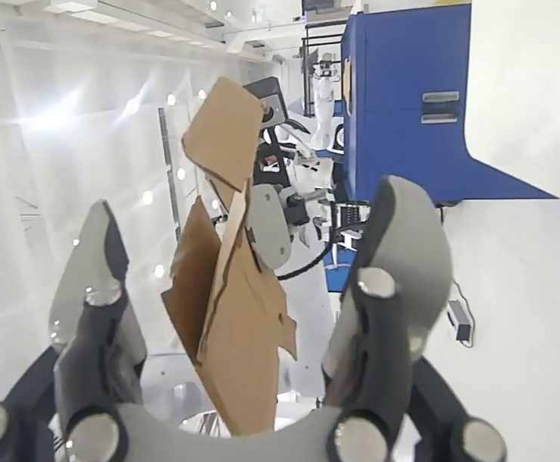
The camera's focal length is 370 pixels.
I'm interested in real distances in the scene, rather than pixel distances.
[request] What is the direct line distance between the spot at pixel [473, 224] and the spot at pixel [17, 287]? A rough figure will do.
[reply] 411 centimeters
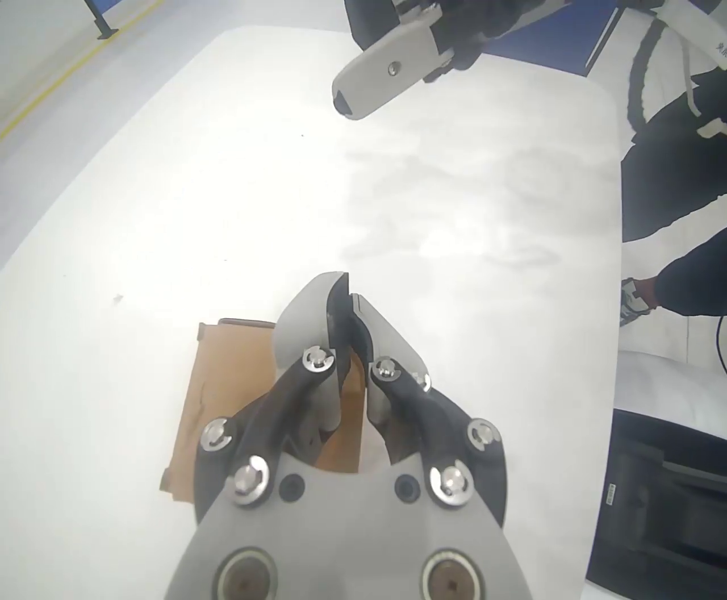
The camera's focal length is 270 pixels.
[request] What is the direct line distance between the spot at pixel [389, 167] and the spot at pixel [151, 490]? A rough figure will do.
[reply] 35 centimeters
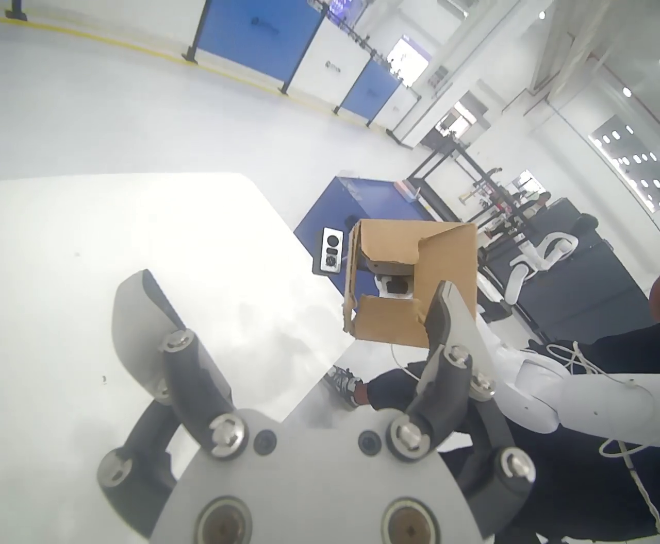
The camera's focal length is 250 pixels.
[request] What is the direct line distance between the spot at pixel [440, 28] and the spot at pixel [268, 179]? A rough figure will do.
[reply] 523 centimeters
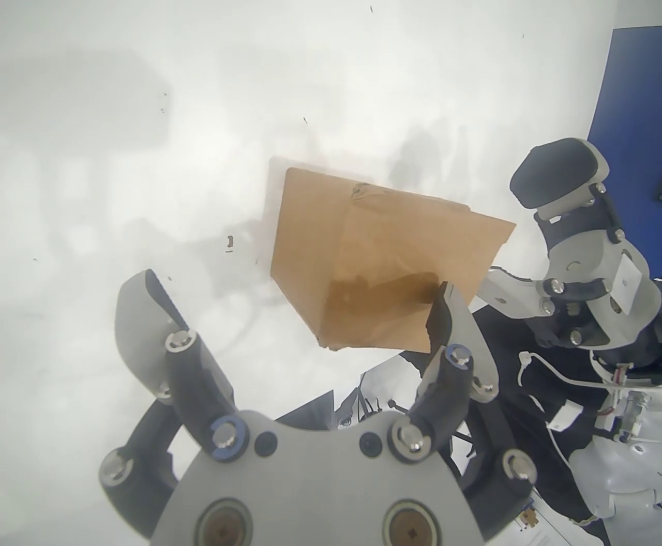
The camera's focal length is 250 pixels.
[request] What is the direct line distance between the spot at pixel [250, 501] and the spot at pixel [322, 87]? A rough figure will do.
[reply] 19 centimeters
